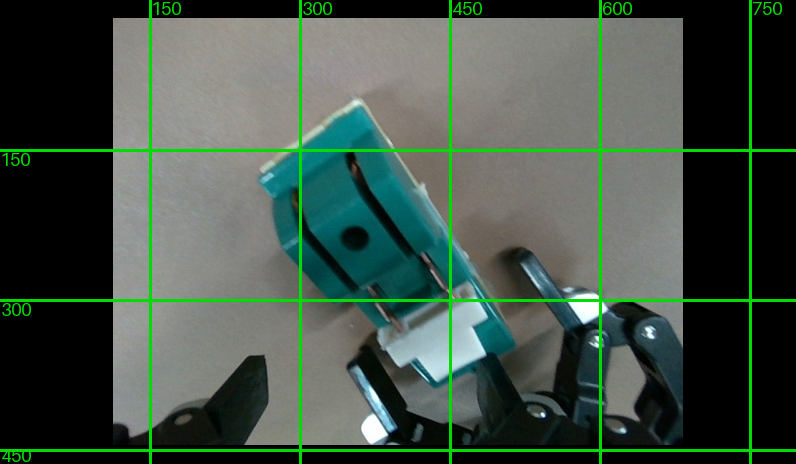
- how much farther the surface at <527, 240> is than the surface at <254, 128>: 0.030 m
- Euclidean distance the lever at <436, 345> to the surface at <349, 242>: 0.052 m
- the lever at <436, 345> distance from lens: 0.129 m
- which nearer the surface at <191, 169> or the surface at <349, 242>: The surface at <349, 242>
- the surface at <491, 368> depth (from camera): 0.134 m
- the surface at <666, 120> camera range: 0.147 m
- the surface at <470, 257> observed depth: 0.166 m
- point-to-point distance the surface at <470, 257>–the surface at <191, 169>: 0.124 m
